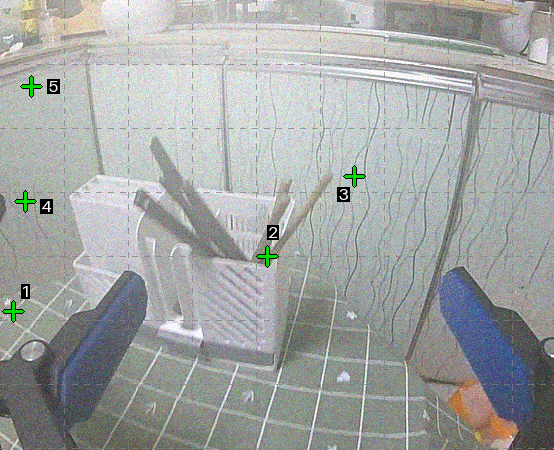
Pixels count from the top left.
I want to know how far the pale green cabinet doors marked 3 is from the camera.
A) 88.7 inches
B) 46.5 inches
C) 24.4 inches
C
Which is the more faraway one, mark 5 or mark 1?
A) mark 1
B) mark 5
B
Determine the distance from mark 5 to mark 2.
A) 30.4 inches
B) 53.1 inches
A
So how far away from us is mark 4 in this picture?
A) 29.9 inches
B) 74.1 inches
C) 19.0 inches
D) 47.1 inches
A
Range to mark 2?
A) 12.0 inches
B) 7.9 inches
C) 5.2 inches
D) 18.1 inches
A
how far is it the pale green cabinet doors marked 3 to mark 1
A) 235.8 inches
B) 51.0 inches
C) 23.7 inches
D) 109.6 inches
C
